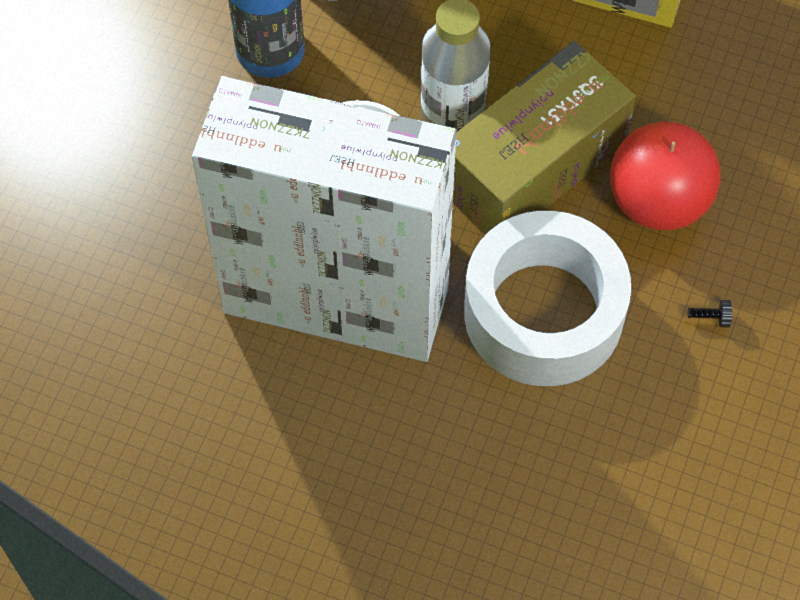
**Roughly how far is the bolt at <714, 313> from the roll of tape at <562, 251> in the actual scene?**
0.11 m

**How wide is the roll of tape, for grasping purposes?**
0.11 m

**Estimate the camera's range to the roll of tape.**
1.30 m

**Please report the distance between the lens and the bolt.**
1.29 m

